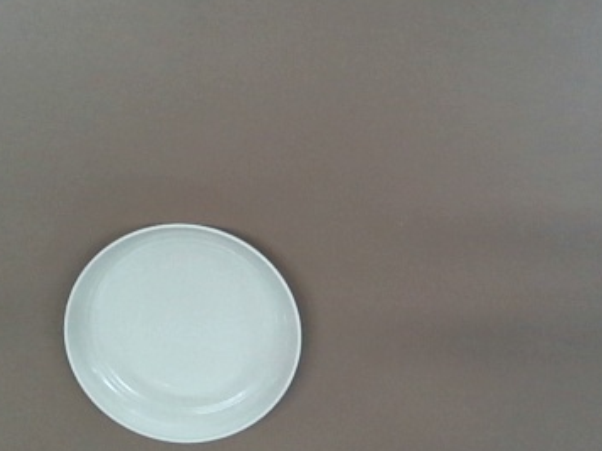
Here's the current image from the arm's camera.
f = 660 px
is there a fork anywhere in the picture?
no, there's no fork in view.
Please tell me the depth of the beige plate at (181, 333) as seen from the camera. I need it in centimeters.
Roughly 56.8 cm.
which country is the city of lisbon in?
lisbon is in portugal.
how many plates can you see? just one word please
one
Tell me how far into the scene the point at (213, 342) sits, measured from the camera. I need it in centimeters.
Roughly 57.0 cm.
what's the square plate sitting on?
the plate is round, and it's on a plain brownish surface
